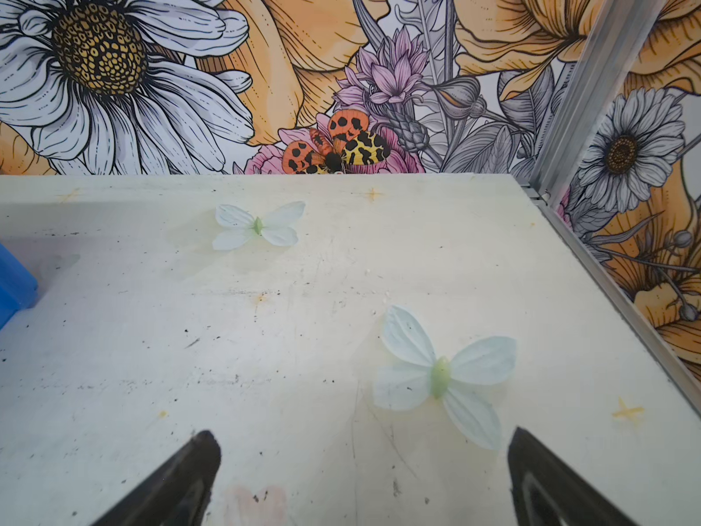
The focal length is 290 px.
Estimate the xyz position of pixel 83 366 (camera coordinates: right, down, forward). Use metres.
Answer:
(-0.192, 0.070, 0.218)

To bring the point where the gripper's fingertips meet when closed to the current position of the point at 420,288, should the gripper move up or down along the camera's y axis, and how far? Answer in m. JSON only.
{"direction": "up", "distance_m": 0.032}

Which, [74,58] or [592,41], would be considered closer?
[592,41]

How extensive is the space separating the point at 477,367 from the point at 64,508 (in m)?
0.257

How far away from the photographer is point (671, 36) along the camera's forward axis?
10.90 inches

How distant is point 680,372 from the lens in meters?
0.253

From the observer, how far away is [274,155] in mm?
427

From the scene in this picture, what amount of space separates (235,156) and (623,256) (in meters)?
0.502

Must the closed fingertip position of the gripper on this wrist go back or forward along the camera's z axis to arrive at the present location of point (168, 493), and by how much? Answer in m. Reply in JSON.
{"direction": "back", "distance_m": 0.021}

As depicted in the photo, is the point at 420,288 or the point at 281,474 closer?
the point at 281,474

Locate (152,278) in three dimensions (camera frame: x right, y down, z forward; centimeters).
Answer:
(-18.2, 1.4, 28.0)

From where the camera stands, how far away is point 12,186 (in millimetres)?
401

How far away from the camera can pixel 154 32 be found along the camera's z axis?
1.115ft

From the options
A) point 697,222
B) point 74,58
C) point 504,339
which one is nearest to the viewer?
point 504,339

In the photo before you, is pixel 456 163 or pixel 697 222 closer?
pixel 697 222

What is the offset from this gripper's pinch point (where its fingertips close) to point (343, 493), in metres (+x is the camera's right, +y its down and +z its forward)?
(-0.007, 0.066, 0.067)

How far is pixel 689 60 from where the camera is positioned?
261mm

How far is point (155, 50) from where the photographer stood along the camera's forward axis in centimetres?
35.0

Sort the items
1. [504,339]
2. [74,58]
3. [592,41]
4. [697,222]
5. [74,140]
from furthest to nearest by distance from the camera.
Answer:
[74,140] → [74,58] → [592,41] → [697,222] → [504,339]

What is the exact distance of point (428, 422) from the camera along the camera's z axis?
18.4 centimetres

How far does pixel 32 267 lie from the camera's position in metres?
0.294

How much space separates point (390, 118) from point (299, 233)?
19.6cm

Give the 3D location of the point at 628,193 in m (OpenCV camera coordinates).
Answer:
(0.308, -0.071, 0.316)

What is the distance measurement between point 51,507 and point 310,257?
223 millimetres

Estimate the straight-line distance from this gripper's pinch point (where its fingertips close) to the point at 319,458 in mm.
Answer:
98

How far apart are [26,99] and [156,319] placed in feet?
1.164

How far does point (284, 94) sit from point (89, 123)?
10.09 inches
